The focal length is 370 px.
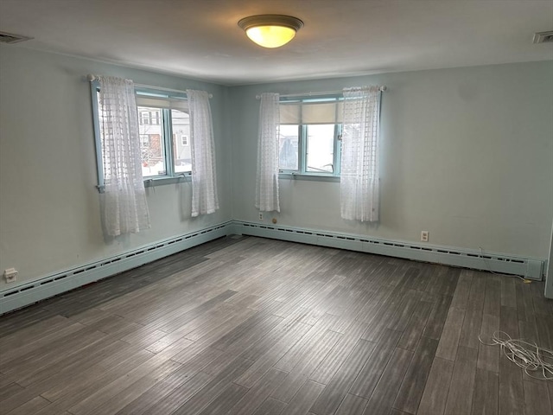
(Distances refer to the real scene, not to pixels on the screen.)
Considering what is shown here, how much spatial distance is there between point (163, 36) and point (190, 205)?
260 centimetres

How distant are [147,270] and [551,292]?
13.7 feet

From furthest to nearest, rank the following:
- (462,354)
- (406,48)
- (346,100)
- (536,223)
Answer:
(346,100)
(536,223)
(406,48)
(462,354)

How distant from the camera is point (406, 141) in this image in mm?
4441

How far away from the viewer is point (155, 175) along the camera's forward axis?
4.64 meters

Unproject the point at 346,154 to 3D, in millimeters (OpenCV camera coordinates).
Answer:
(889, -679, 4703)

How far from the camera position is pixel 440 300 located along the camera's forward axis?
11.4 ft

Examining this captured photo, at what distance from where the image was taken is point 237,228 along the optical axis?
5891 millimetres

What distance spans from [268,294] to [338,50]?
7.70ft

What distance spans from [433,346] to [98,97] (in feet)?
12.4

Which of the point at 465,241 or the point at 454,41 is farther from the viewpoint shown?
the point at 465,241

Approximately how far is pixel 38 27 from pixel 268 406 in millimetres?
2910

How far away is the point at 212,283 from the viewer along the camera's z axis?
3.90m

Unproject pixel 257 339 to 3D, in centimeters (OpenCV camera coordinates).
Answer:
(-14, 100, 280)

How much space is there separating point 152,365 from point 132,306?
40.0 inches

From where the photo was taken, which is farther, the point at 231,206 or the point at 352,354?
the point at 231,206

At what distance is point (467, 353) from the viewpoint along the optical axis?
2621mm

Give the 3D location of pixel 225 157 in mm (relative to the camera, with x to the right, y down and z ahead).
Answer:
(-784, -771, 5707)

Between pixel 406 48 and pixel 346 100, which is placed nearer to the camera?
pixel 406 48

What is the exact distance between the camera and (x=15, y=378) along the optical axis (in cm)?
233

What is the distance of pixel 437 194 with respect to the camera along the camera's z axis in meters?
4.35

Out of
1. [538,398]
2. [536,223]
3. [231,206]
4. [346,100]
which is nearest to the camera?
[538,398]

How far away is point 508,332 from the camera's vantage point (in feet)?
9.50
